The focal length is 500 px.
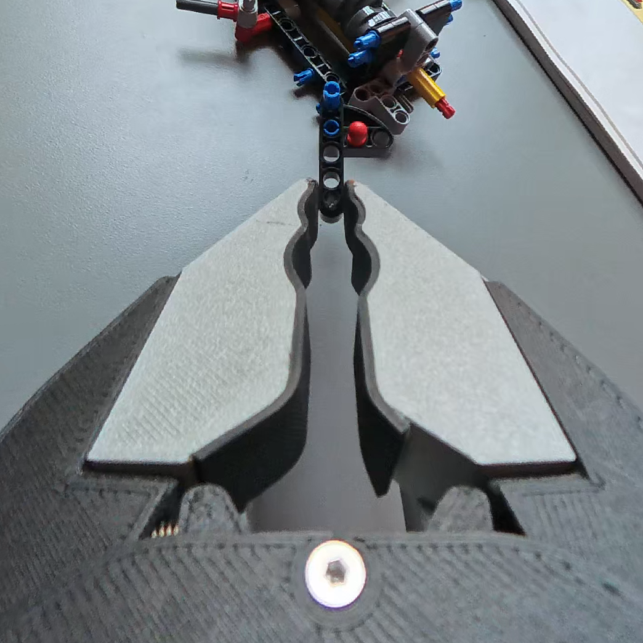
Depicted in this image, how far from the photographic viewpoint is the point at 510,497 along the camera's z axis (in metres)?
0.065

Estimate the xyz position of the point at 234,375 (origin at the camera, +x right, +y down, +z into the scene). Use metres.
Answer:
(-0.013, 0.007, 0.079)

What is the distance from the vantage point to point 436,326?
0.086 m

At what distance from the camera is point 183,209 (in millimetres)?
172

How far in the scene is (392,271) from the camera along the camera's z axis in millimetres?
98

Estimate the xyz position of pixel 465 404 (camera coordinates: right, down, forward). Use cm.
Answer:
(2.1, 1.1, 7.5)

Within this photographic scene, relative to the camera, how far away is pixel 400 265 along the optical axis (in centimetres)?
9.9

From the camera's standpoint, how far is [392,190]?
0.193 meters

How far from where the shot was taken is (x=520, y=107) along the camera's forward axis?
0.725 feet

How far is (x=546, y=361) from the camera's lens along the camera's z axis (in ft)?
0.265

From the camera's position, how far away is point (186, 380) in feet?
0.257
